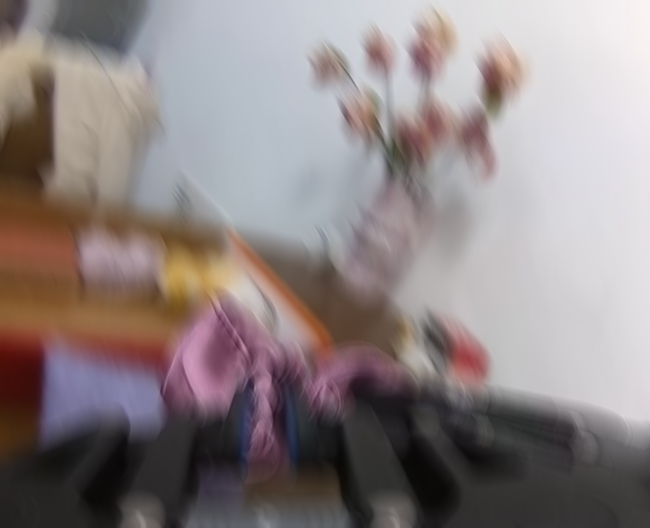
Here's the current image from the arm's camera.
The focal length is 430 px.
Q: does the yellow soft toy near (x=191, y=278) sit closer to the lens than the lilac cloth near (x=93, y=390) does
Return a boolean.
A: False
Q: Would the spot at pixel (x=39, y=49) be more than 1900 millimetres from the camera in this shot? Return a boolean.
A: False
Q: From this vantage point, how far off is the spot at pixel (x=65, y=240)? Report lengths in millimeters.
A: 375
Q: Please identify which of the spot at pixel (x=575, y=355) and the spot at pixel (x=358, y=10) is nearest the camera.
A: spot at pixel (x=575, y=355)
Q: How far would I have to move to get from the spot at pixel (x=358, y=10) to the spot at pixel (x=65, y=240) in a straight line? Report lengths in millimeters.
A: 1054
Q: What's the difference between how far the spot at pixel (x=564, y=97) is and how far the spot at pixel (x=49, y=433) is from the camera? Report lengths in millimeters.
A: 510
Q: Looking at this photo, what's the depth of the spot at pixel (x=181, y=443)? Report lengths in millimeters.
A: 77
